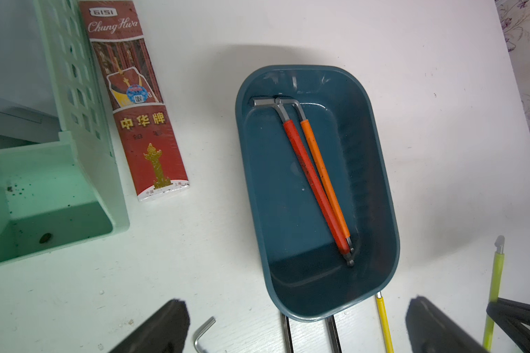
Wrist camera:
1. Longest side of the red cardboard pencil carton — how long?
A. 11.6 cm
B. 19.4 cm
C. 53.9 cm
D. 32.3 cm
B. 19.4 cm
